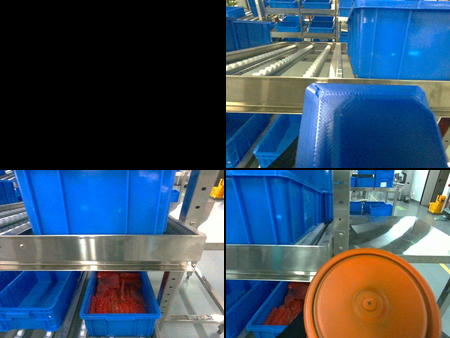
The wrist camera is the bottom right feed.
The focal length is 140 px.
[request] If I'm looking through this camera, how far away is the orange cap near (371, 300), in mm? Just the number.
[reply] 82
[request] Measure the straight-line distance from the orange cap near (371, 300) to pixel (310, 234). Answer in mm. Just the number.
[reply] 459
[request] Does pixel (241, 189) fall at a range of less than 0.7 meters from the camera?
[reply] Yes.
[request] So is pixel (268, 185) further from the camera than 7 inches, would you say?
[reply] Yes.
